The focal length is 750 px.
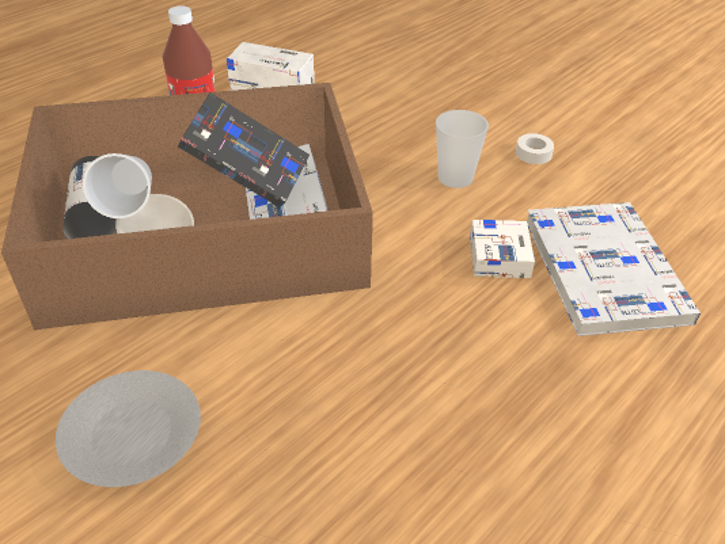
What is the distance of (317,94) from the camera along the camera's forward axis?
106.5 centimetres

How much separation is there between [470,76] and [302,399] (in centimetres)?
76.0

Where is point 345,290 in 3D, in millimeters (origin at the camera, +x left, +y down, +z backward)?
(21, 24, -930)

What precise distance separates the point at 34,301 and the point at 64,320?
0.04m

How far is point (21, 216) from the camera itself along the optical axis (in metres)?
0.84

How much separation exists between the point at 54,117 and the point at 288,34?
0.56m

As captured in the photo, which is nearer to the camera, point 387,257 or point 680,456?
point 680,456

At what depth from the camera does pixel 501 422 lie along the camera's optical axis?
0.79 m

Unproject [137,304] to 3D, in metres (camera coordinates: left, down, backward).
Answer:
(0.263, 0.038, -0.879)

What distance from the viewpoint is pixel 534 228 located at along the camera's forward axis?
1.01 m

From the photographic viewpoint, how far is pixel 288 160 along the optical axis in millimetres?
939

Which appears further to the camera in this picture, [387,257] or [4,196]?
[4,196]

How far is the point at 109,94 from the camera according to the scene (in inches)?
49.97

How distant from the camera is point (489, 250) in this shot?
0.94 m

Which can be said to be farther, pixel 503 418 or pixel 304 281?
pixel 304 281

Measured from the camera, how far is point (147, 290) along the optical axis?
0.87m

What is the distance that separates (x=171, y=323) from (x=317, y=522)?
0.31m

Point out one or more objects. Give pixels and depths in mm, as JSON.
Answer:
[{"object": "box", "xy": [501, 248], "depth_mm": 947}, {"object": "book", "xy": [610, 270], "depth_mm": 934}, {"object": "cup", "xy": [459, 149], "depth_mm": 1037}]
